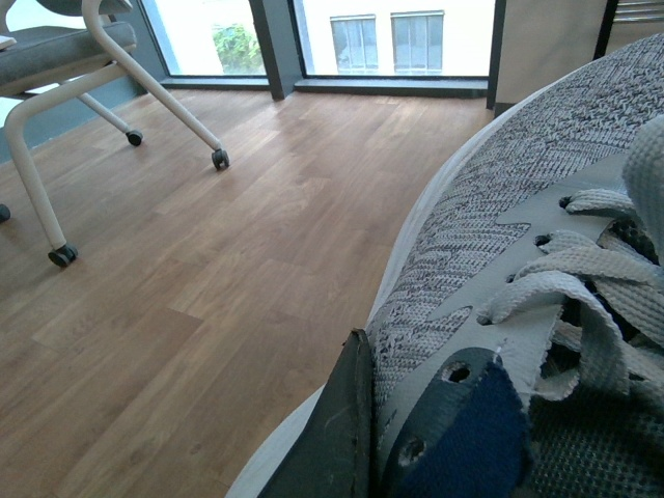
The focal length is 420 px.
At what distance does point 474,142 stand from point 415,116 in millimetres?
1374

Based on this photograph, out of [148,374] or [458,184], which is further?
[148,374]

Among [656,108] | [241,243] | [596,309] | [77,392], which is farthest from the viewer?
[241,243]

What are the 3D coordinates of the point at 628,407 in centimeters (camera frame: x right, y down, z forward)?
(5.3, 2.7, 7.3)

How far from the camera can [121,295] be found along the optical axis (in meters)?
0.934

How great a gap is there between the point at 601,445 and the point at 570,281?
30 mm

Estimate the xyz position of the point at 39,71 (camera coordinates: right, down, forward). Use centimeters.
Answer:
(-66.4, -41.7, 93.4)

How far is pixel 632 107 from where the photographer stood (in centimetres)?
11.7

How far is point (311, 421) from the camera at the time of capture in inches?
2.81

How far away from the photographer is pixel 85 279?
1007mm

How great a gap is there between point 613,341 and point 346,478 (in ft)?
0.170

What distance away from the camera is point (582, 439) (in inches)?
2.94

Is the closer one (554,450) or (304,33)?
(554,450)

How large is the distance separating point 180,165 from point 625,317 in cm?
152.1

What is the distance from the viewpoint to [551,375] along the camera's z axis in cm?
7.6

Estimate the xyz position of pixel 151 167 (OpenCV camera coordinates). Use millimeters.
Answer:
(-639, -308, 1467)

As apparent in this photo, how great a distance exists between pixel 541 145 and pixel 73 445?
0.798 m

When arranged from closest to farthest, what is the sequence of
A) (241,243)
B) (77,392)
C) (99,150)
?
(77,392)
(241,243)
(99,150)

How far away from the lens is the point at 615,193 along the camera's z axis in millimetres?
91

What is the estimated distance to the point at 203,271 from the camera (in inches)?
37.43

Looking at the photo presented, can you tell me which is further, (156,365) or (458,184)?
(156,365)

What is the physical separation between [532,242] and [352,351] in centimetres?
4.7

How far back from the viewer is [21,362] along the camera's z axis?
2.692 feet
